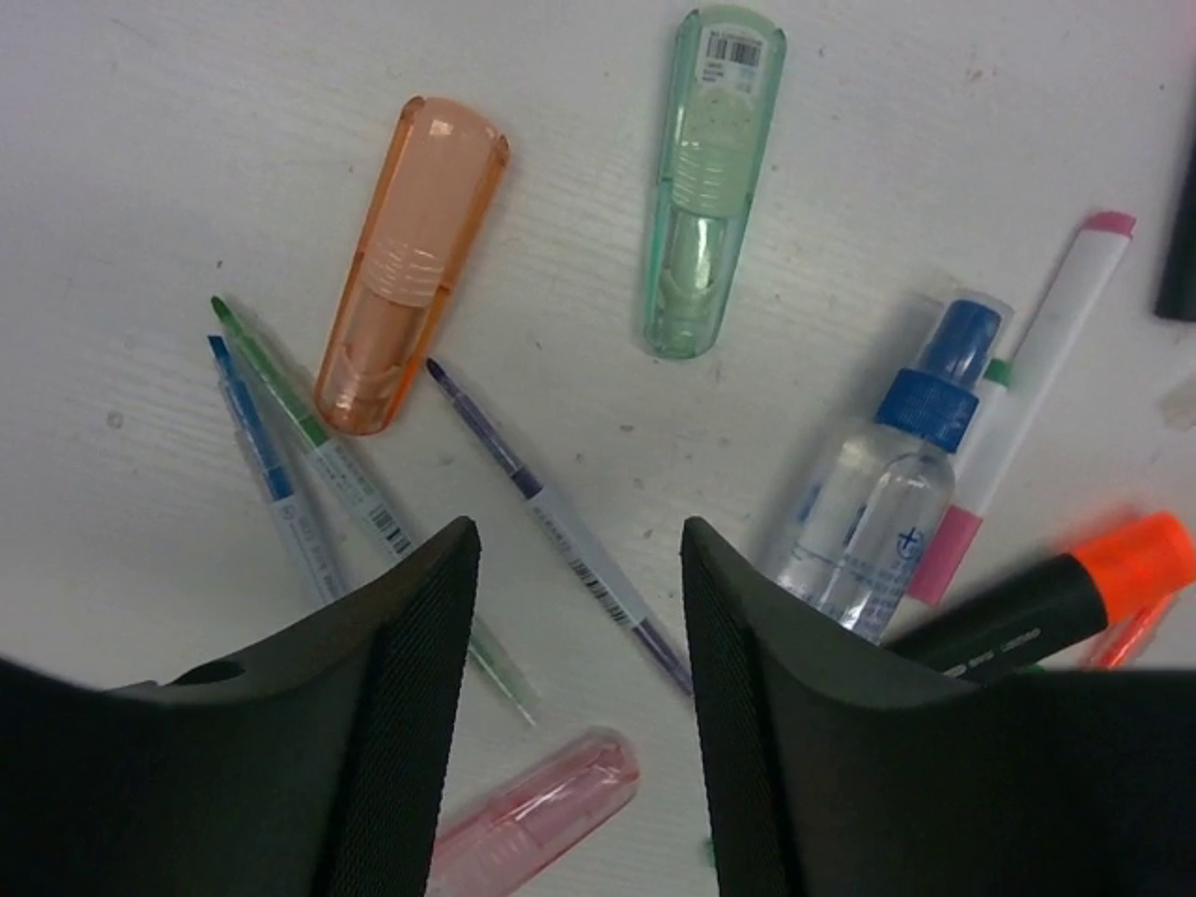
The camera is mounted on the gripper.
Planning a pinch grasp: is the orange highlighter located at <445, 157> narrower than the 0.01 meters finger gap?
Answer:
nope
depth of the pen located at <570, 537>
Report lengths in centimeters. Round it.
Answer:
roughly 21 centimeters
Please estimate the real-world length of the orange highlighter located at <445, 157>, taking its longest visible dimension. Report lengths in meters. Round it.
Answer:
roughly 0.08 meters
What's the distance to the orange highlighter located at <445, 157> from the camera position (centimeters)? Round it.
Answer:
roughly 17 centimeters
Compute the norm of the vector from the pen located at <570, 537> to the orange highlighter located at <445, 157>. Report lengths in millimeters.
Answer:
roughly 104 millimeters
